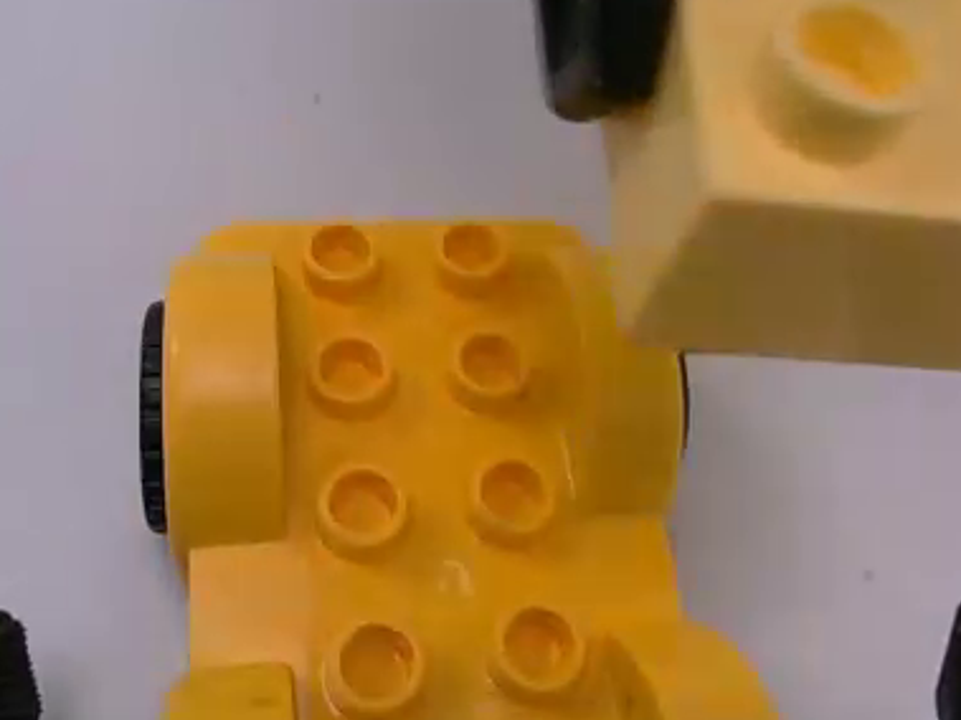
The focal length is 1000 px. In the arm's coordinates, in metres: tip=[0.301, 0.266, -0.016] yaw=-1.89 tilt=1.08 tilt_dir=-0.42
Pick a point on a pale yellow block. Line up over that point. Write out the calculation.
Pale yellow block: pixel (906, 280)
Where the gripper would land: (484, 662)
Offset right in the image ≈ 0.017 m
Offset up in the image ≈ 0.011 m
Image right, in the arm's axes = (cos(yaw), sin(yaw)) = (cos(-1.89), sin(-1.89)) = (-0.314, -0.949)
Image up, in the arm's axes = (-sin(yaw), cos(yaw)) = (0.949, -0.314)
Move = offset right * image right + offset up * image up = 0.017 * (-0.314, -0.949) + 0.011 * (0.949, -0.314) = (0.005, -0.020) m
Goal = tip + move = (0.301, 0.266) + (0.005, -0.020) = (0.306, 0.246) m
Distance to move = sqrt(0.005^2 + (-0.020)^2) = 0.021 m
Lined up to begin with (within 0.02 m)? 0.021 >= 0.02, so no
